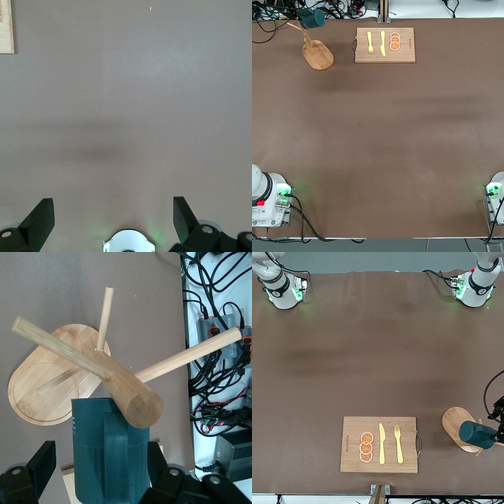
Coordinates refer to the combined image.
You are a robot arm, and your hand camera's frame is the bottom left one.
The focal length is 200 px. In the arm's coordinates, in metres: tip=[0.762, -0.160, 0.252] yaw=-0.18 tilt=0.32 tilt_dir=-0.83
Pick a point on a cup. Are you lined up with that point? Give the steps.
Cup: at (109, 461)
Going straight down, the gripper lands at: (101, 457)
Error right in the image ≈ 0.004 m
Error up in the image ≈ 0.008 m
Image right, in the arm's axes = (cos(yaw), sin(yaw)) = (cos(-0.18), sin(-0.18)) = (0.984, -0.179)
Image up, in the arm's axes = (-sin(yaw), cos(yaw)) = (0.179, 0.984)
Move = error right * image right + error up * image up = 0.004 * (0.984, -0.179) + 0.008 * (0.179, 0.984) = (0.005, 0.007) m
Goal = tip + move = (0.762, -0.160) + (0.005, 0.007) = (0.767, -0.153) m
Length of the move = sqrt(0.005^2 + 0.007^2) = 0.009 m
Lined up (within 0.02 m)? 0.009 < 0.02, so yes
